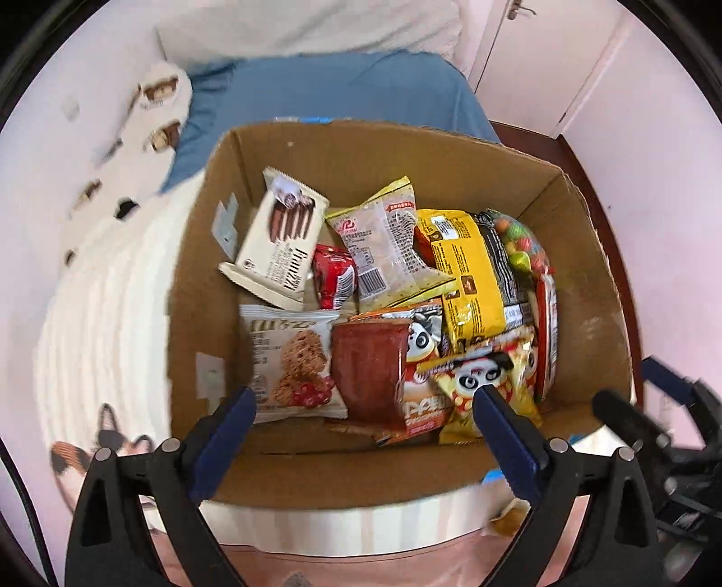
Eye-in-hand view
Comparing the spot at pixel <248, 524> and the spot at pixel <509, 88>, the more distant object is the spot at pixel <509, 88>.
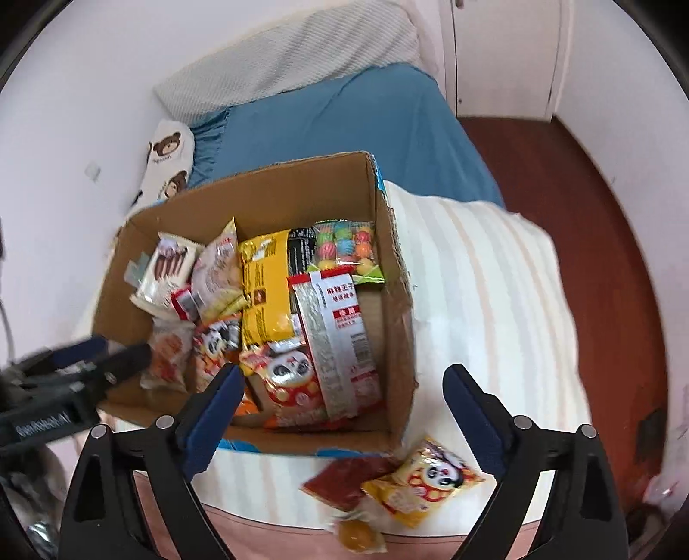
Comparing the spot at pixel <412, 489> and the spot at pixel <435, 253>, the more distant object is the spot at pixel <435, 253>.
